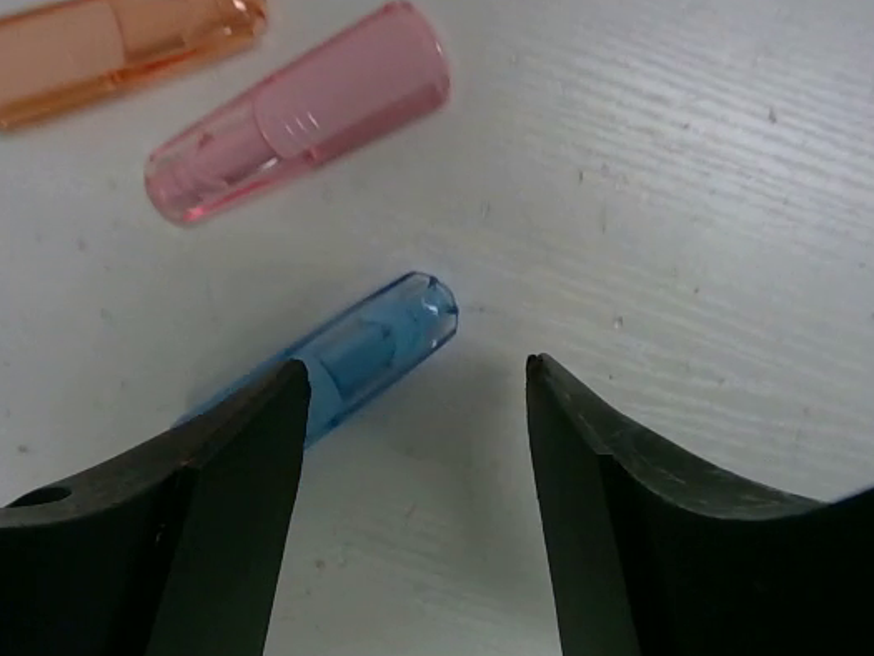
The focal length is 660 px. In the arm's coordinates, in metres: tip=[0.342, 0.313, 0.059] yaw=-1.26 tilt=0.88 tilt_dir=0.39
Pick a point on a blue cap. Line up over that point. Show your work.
Blue cap: pixel (372, 350)
Spot straight below the gripper: (428, 360)
Error right in the image ≈ -0.014 m
Error up in the image ≈ 0.003 m
Image right, in the arm's axes = (cos(yaw), sin(yaw)) = (cos(-1.26), sin(-1.26)) = (0.306, -0.952)
Image up, in the arm's axes = (-sin(yaw), cos(yaw)) = (0.952, 0.306)
Move = error right × image right + error up × image up = -0.014 × (0.306, -0.952) + 0.003 × (0.952, 0.306) = (-0.001, 0.014) m
Target = tip + move = (0.342, 0.313) + (-0.001, 0.014) = (0.341, 0.327) m
Length of the move = √((-0.001)² + 0.014²) = 0.014 m
Lined up before moving (within 0.02 m)? 0.014 < 0.02, so yes
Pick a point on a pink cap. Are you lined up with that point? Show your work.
Pink cap: pixel (305, 107)
Spot straight below the gripper: (428, 360)
Error right in the image ≈ -0.029 m
Error up in the image ≈ 0.064 m
Image right, in the arm's axes = (cos(yaw), sin(yaw)) = (cos(-1.26), sin(-1.26)) = (0.306, -0.952)
Image up, in the arm's axes = (-sin(yaw), cos(yaw)) = (0.952, 0.306)
Move = error right × image right + error up × image up = -0.029 × (0.306, -0.952) + 0.064 × (0.952, 0.306) = (0.052, 0.047) m
Target = tip + move = (0.342, 0.313) + (0.052, 0.047) = (0.394, 0.360) m
Length of the move = √(0.052² + 0.047²) = 0.070 m
Lined up (within 0.02 m)? 0.070 ≥ 0.02, so no
